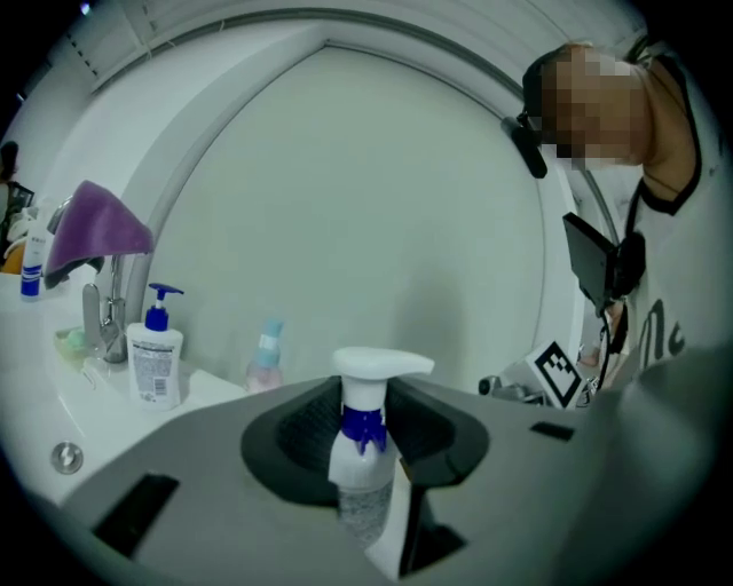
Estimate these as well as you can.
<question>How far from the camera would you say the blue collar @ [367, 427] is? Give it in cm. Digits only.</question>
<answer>9.0</answer>
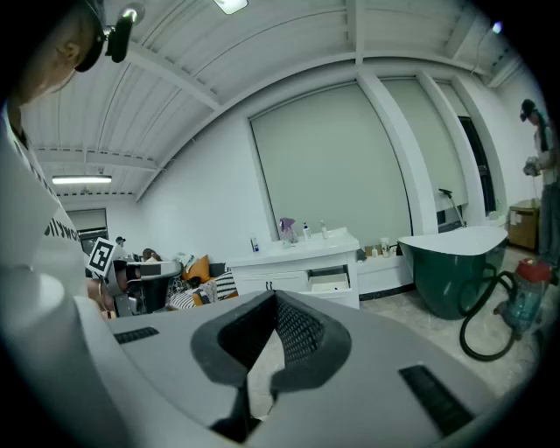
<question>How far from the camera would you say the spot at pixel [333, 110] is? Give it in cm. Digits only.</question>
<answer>122.8</answer>
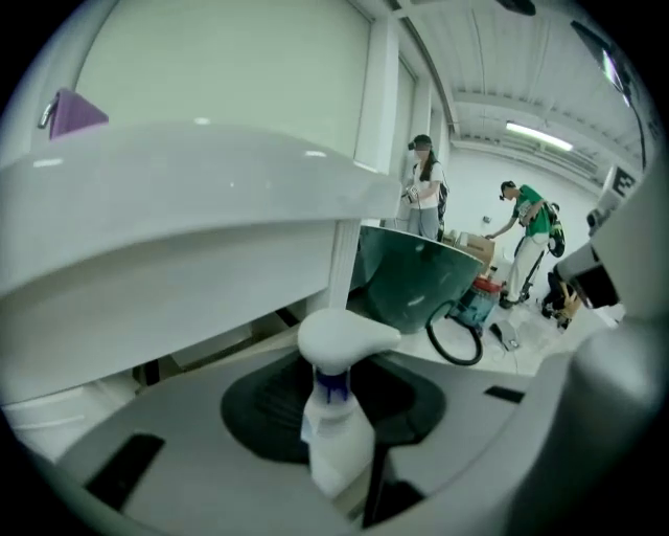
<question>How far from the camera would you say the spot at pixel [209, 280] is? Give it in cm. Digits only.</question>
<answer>9.1</answer>
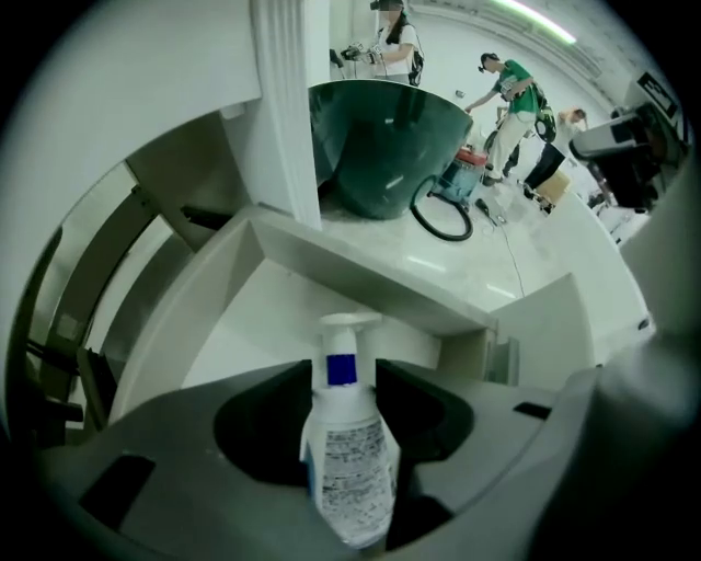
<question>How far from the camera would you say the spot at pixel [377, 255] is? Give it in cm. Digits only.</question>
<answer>81.5</answer>
